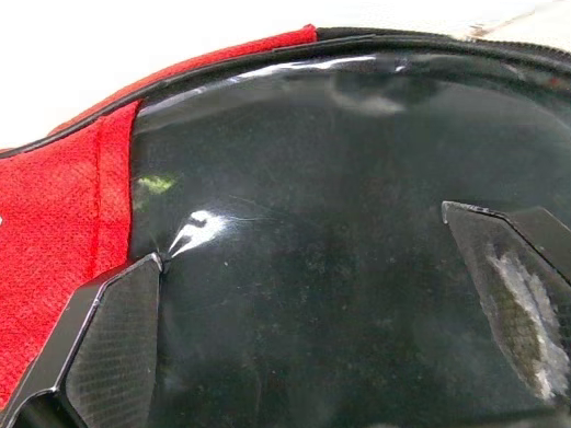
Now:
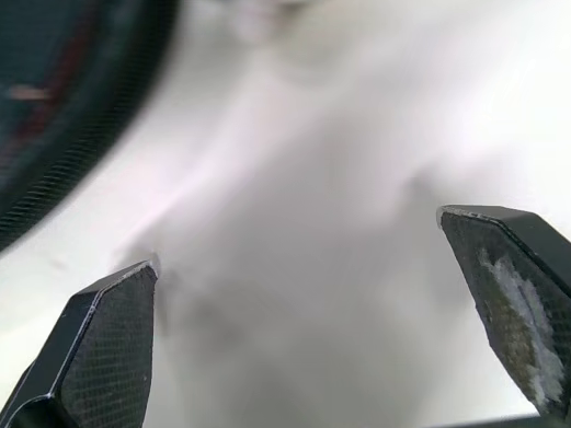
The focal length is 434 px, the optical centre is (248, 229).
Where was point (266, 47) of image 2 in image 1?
out of view
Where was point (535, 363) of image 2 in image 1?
on the gripper
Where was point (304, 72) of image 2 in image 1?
out of view
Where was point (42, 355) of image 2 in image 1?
on the gripper
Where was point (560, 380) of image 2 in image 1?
on the gripper
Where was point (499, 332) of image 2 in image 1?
on the gripper
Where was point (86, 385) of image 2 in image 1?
on the gripper
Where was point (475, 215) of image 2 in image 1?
on the gripper
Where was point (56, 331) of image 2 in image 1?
on the gripper
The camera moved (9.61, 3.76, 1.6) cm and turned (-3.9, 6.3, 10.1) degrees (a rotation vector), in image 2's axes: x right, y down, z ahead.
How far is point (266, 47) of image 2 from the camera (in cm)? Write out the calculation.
In image 1: out of view, so can't triangulate
Estimated depth ≈ 12.5 cm
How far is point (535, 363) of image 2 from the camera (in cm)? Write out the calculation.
In image 1: it moves with the camera, so can't triangulate
Estimated depth ≈ 7.0 cm
